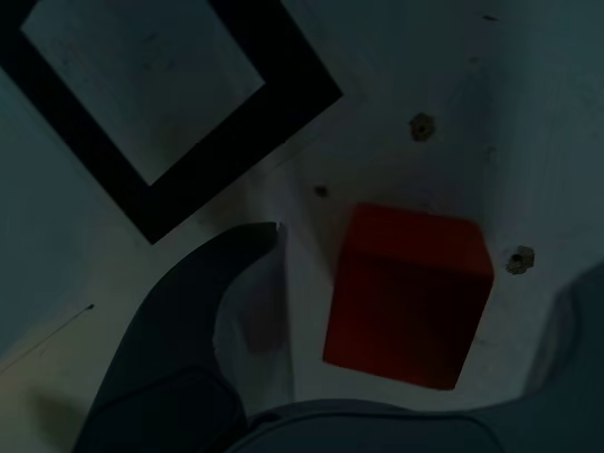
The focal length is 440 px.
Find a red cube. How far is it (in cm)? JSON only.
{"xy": [408, 293], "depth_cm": 11.0}
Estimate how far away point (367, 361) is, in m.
0.119
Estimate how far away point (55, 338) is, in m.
0.222
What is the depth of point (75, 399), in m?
0.241
